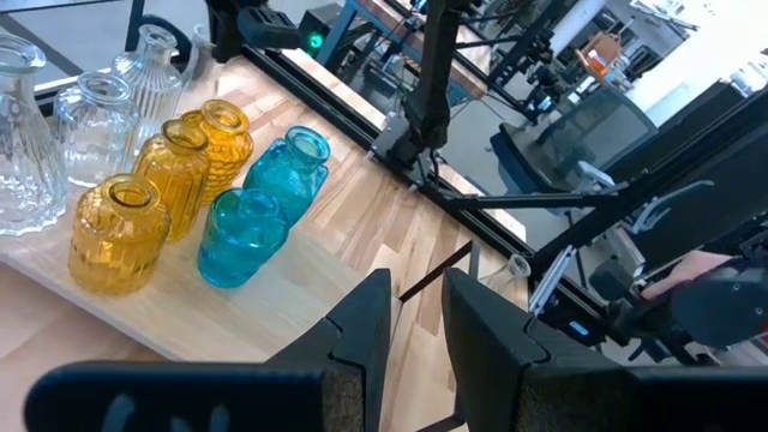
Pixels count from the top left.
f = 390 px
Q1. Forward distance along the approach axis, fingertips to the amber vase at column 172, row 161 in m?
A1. 0.208 m

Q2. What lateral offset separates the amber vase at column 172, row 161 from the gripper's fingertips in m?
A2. 0.182 m to the left

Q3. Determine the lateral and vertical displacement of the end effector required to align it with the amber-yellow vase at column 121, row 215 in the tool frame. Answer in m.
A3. 0.191 m to the left; 0.032 m down

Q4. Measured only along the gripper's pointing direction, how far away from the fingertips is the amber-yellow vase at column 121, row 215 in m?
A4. 0.150 m

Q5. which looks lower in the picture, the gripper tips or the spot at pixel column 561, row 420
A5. the spot at pixel column 561, row 420

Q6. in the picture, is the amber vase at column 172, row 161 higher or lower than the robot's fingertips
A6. higher

